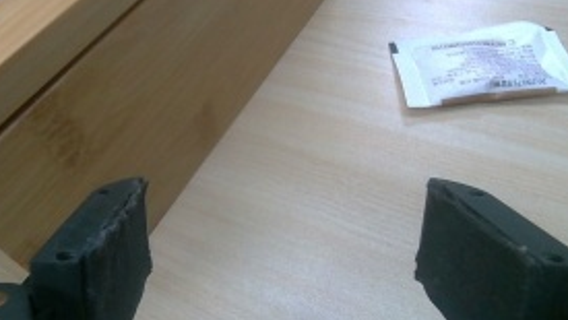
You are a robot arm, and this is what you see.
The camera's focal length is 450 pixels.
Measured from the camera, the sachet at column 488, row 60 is 20 cm away.
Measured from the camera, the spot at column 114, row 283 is 7 cm away.
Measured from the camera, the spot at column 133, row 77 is 13 cm away.
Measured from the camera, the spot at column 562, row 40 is 21 cm away.
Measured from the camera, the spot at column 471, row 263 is 8 cm away.
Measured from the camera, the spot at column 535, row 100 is 19 cm away.
